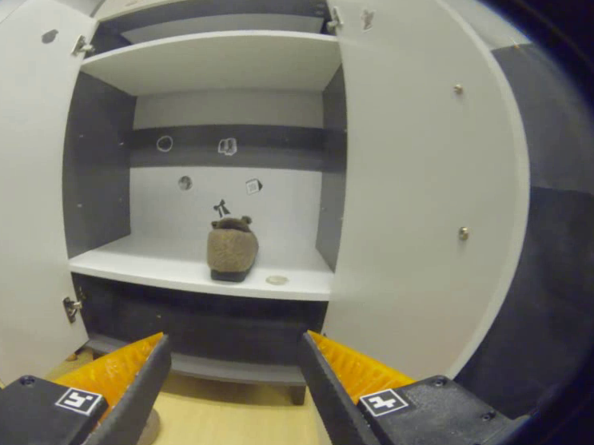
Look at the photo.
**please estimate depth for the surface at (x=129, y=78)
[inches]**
Somewhere near 16.0in.

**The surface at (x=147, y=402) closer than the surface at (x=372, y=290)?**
Yep

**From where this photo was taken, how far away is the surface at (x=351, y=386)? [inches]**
Looks like 3.4in.

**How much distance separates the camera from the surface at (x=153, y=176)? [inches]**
I'd estimate 23.0in.

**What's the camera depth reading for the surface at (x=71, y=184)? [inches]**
Its depth is about 13.1in.

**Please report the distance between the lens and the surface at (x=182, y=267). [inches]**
Somewhere near 15.7in.

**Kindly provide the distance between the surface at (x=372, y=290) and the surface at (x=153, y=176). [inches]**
Estimated: 23.6in.

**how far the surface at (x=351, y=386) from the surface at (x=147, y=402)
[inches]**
About 3.6in.

